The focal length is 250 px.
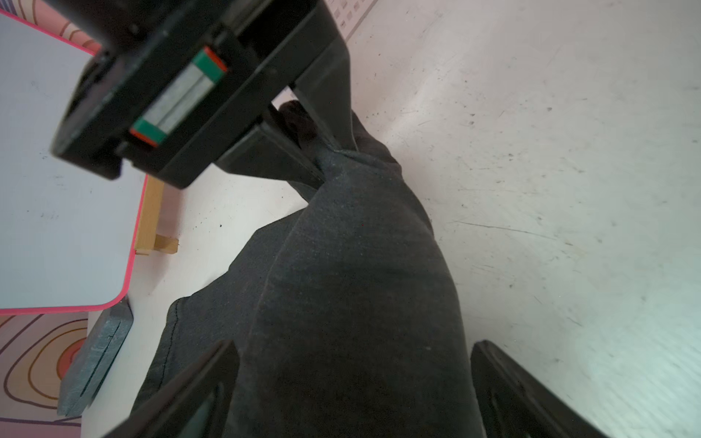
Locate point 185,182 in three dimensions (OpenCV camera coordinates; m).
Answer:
(-0.056, -0.012, 0.084)

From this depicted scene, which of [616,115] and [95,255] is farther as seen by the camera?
[95,255]

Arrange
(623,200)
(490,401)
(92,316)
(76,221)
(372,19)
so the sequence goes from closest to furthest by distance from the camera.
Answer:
1. (490,401)
2. (623,200)
3. (372,19)
4. (76,221)
5. (92,316)

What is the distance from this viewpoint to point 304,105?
9.4 cm

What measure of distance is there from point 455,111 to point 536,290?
12.5 centimetres

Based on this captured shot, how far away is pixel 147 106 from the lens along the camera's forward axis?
0.062 meters

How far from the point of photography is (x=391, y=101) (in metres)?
0.217

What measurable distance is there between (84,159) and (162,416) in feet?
0.212

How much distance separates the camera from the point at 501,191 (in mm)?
155

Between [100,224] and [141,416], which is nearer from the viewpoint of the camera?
[141,416]

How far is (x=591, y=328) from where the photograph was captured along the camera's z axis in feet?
0.395

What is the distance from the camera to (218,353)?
86 mm

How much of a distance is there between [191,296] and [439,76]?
341 mm

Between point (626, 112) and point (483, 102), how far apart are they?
73mm

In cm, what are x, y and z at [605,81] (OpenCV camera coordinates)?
(14.6, -7.4, 13.9)

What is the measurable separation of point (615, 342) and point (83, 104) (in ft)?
0.701

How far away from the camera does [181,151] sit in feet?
0.248

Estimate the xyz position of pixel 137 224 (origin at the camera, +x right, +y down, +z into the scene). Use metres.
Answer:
(-0.293, 0.007, 0.340)

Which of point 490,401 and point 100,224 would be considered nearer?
point 490,401

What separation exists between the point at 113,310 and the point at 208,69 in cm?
49.1

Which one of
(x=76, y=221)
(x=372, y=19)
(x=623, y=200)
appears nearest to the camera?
(x=623, y=200)

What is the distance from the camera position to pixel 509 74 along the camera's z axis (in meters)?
0.169

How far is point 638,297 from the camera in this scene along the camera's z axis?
0.114 m
